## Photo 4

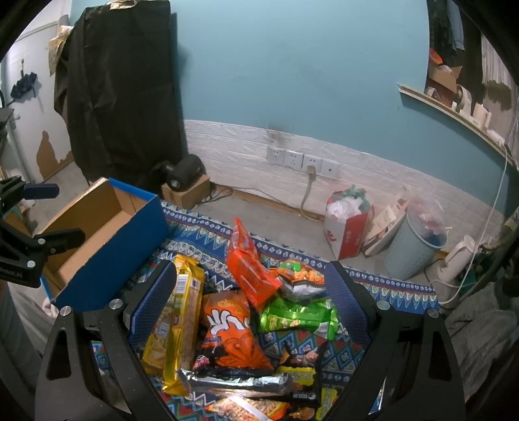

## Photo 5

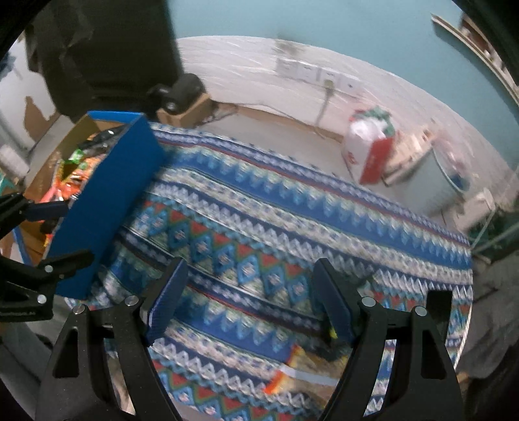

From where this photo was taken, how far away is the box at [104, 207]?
234 mm
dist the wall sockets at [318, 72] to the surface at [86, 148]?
760 mm
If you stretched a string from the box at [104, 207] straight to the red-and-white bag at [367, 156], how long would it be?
704 mm
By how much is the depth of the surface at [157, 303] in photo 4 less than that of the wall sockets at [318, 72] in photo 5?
516 mm
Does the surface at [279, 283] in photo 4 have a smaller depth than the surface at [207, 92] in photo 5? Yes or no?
yes
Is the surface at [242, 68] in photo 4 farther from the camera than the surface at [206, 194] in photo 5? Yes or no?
yes
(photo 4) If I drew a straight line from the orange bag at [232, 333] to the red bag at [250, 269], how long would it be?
102 mm
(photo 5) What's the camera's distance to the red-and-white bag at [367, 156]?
566 mm
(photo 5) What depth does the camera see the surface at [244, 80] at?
762 mm
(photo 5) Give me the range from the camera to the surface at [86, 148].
227 mm
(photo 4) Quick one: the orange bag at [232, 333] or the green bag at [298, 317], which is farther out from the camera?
the green bag
